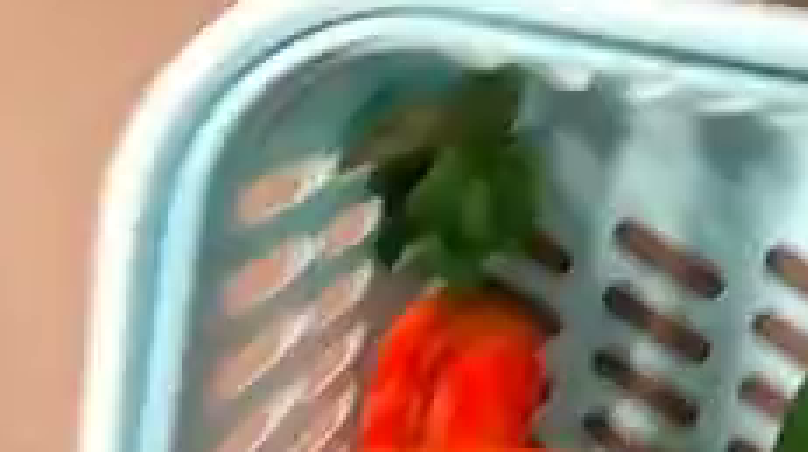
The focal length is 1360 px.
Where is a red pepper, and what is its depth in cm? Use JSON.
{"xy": [459, 352], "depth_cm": 33.2}
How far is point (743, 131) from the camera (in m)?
0.36
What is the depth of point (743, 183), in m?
0.36
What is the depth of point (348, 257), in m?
0.33
